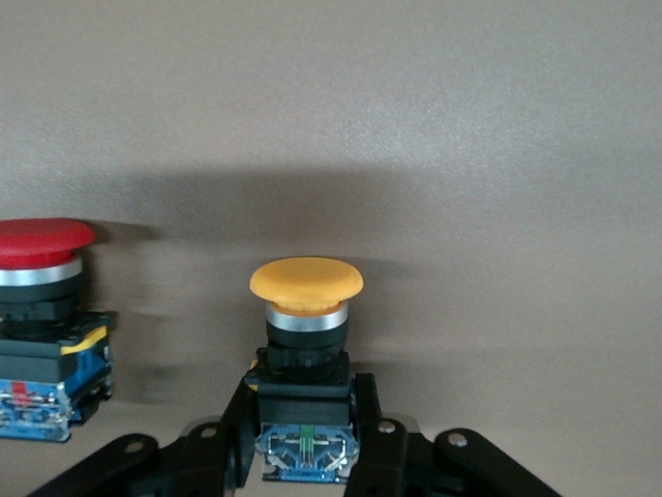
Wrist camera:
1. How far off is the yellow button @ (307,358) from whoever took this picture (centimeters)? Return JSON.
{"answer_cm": 14}
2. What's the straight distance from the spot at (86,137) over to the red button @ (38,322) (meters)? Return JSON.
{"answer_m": 0.07}
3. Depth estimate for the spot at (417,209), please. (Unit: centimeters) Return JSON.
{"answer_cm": 15}
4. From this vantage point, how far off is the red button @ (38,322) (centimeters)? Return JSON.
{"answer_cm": 14}
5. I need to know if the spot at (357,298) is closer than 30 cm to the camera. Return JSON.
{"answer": true}
